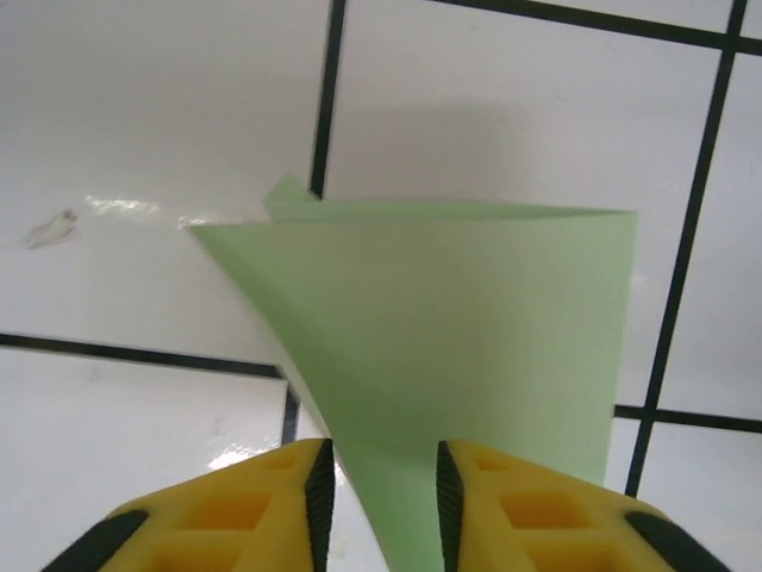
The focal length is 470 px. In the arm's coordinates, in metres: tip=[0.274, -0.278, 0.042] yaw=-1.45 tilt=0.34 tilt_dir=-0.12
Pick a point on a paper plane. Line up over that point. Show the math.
Paper plane: pixel (453, 334)
Going straight down, the gripper lands at: (374, 398)
Error right in the picture ≈ 0.021 m
Error up in the picture ≈ 0.019 m
Picture right, in the arm's axes = (cos(yaw), sin(yaw)) = (cos(-1.45), sin(-1.45)) = (0.121, -0.993)
Picture up, in the arm's axes = (-sin(yaw), cos(yaw)) = (0.993, 0.121)
Move = error right * picture right + error up * picture up = 0.021 * (0.121, -0.993) + 0.019 * (0.993, 0.121) = (0.021, -0.019) m
Goal = tip + move = (0.274, -0.278) + (0.021, -0.019) = (0.295, -0.297) m
Distance to move = sqrt(0.021^2 + (-0.019)^2) = 0.028 m
Lined up already (within 0.02 m)? 0.028 >= 0.02, so no
